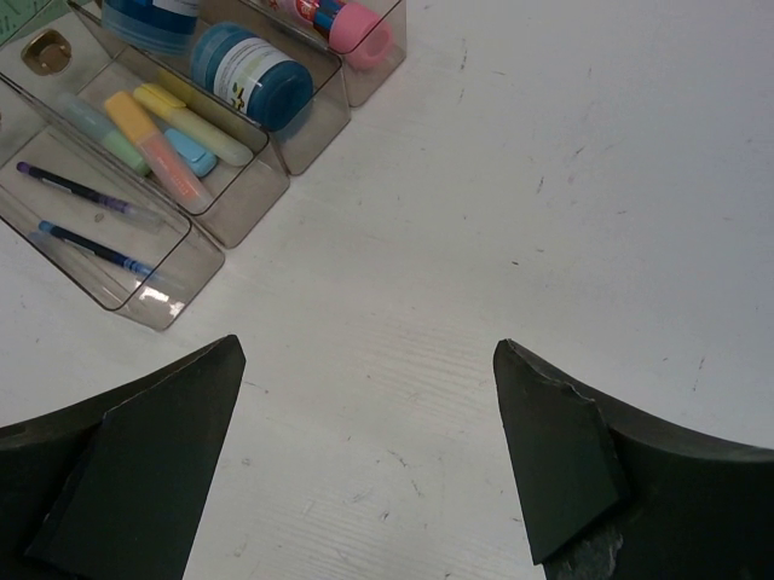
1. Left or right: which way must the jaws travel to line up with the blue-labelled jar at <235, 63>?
left
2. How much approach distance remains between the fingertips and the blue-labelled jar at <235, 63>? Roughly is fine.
0.26 m
